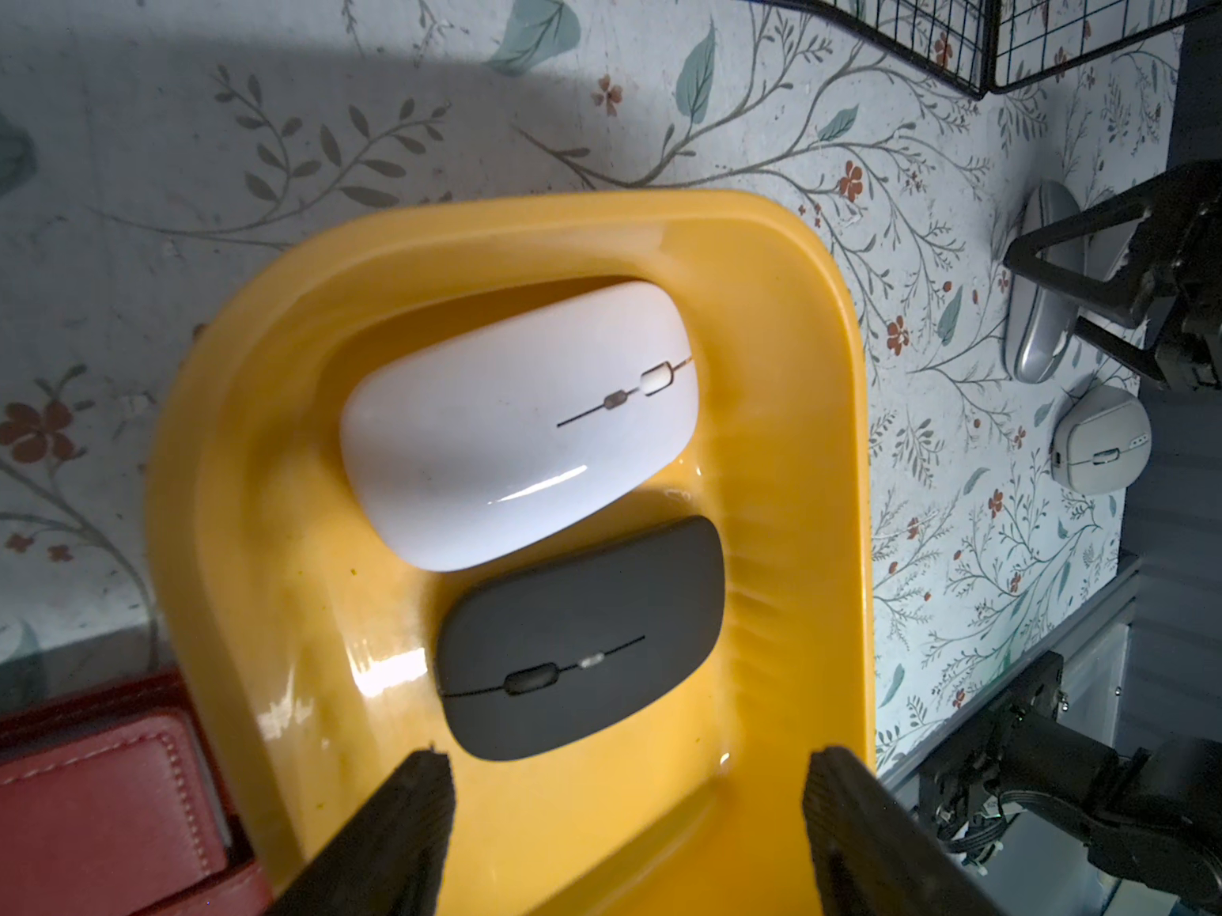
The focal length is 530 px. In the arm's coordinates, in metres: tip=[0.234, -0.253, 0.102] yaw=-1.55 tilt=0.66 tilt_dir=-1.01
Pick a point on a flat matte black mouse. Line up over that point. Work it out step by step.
Flat matte black mouse: at (578, 636)
Going straight down, the gripper lands at: (494, 638)
Gap right in the image ≈ 0.023 m
Gap up in the image ≈ -0.003 m
Image right, in the arm's axes = (cos(yaw), sin(yaw)) = (cos(-1.55), sin(-1.55)) = (0.021, -1.000)
Image up, in the arm's axes = (-sin(yaw), cos(yaw)) = (1.000, 0.021)
Move = gap right · image right + gap up · image up = 0.023 · (0.021, -1.000) + (-0.003) · (1.000, 0.021) = (-0.003, -0.023) m
Goal = tip + move = (0.234, -0.253) + (-0.003, -0.023) = (0.231, -0.276) m
Distance to move = √((-0.003)² + (-0.023)²) = 0.023 m
Lined up to begin with (within 0.02 m)? 0.023 ≥ 0.02, so no
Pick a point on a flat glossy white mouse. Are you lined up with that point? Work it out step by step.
Flat glossy white mouse: at (512, 428)
Going straight down, the gripper lands at: (494, 638)
Gap right in the image ≈ 0.004 m
Gap up in the image ≈ 0.055 m
Image right, in the arm's axes = (cos(yaw), sin(yaw)) = (cos(-1.55), sin(-1.55)) = (0.021, -1.000)
Image up, in the arm's axes = (-sin(yaw), cos(yaw)) = (1.000, 0.021)
Move = gap right · image right + gap up · image up = 0.004 · (0.021, -1.000) + 0.055 · (1.000, 0.021) = (0.055, -0.003) m
Goal = tip + move = (0.234, -0.253) + (0.055, -0.003) = (0.289, -0.256) m
Distance to move = √(0.055² + (-0.003)²) = 0.055 m
Lined up (within 0.02 m)? 0.055 ≥ 0.02, so no
